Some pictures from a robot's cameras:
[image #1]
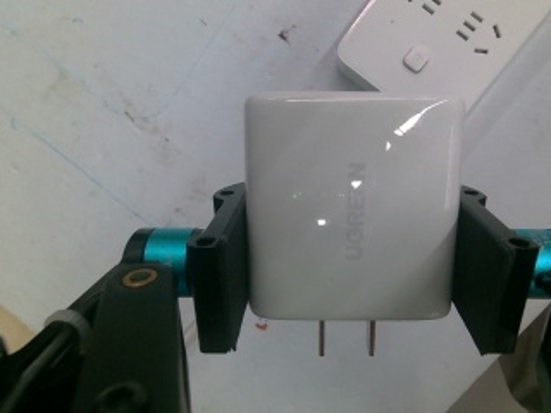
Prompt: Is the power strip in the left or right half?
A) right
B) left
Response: A

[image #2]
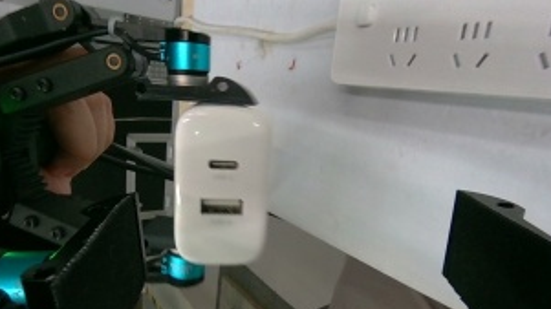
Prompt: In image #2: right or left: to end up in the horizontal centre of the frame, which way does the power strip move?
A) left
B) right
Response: A

